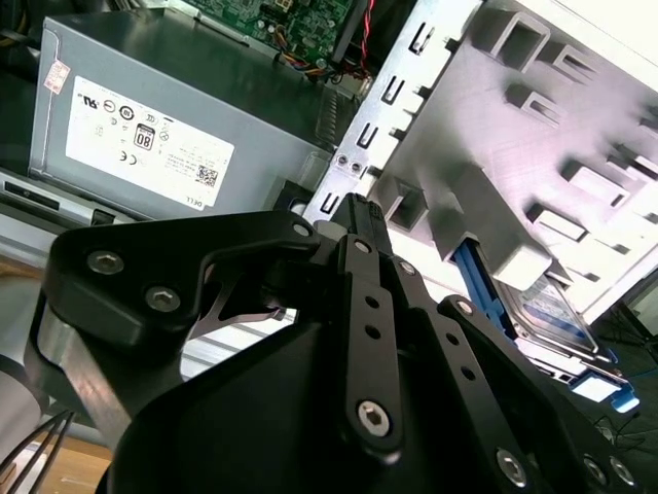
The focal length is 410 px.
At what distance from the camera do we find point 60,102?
190mm

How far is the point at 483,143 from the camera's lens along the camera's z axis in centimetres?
34.9

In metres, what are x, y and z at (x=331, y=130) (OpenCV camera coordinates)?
(0.002, -0.065, 0.231)

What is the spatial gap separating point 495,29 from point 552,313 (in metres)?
0.214

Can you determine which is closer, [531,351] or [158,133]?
[158,133]

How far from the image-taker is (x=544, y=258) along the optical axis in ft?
0.804

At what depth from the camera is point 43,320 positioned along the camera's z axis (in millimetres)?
76

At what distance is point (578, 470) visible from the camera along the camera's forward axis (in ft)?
0.250

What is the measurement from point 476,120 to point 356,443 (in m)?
0.333

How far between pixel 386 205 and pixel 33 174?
0.817 ft

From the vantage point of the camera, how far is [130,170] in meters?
0.208

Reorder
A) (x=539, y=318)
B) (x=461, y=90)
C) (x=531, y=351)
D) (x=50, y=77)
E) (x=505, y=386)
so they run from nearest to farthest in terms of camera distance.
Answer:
(x=505, y=386) < (x=50, y=77) < (x=531, y=351) < (x=539, y=318) < (x=461, y=90)

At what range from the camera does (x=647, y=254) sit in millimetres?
411

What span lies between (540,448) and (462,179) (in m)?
0.303

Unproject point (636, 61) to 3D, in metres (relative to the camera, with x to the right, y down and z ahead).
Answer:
(0.240, -0.143, 0.313)

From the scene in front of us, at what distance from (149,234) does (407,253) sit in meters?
0.353

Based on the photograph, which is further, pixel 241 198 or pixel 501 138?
pixel 501 138

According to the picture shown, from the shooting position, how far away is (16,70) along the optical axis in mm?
318

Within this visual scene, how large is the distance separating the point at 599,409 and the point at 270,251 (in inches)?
86.44

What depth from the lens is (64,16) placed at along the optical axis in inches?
7.11

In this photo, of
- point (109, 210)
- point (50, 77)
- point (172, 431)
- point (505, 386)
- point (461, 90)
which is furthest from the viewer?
point (461, 90)

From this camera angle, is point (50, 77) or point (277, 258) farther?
point (50, 77)

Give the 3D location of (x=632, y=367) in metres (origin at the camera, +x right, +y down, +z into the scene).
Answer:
(1.226, 0.496, 1.619)
